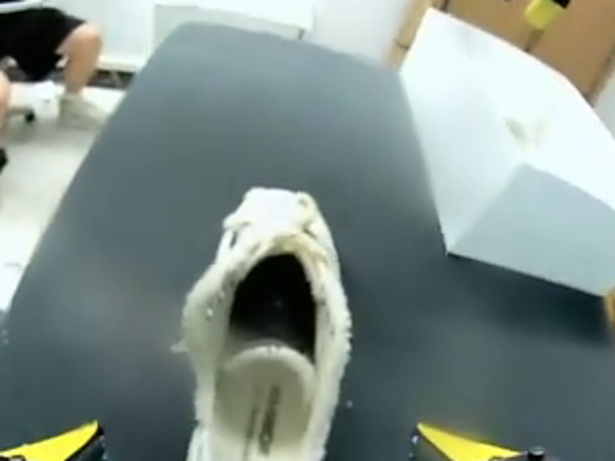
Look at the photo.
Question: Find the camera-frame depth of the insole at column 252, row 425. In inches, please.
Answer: Around 9.4 in.

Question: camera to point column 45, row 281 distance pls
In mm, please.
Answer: Around 283 mm.

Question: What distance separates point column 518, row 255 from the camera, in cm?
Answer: Depth: 42.3 cm.

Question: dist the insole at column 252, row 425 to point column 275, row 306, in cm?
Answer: approx 7.8 cm

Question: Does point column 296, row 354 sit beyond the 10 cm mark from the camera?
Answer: yes

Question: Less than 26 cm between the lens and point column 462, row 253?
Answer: no

